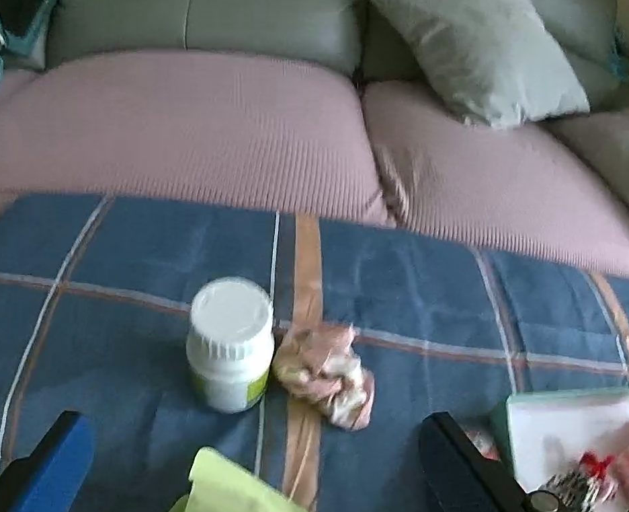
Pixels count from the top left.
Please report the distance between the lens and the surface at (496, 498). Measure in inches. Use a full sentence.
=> Looking through the camera, the surface at (496, 498) is about 2.7 in away.
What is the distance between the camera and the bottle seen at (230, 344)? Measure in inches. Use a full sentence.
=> The distance from the camera to the bottle seen at (230, 344) is 8.8 in.
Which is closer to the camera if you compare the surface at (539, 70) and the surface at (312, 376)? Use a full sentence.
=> Comparing how far the surface at (539, 70) and the surface at (312, 376) are from the camera, the nearer is the surface at (312, 376).
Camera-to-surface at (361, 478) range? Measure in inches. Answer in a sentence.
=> The camera's distance to the surface at (361, 478) comes out to 10.5 in.
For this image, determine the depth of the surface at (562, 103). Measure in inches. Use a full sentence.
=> Judging by eye, the surface at (562, 103) is 29.6 in from the camera.
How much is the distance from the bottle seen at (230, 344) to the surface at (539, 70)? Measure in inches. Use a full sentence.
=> The Euclidean distance from the bottle seen at (230, 344) to the surface at (539, 70) measures 33.2 in.
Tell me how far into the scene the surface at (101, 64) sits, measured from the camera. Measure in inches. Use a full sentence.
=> The camera is separated from the surface at (101, 64) by 28.7 in.
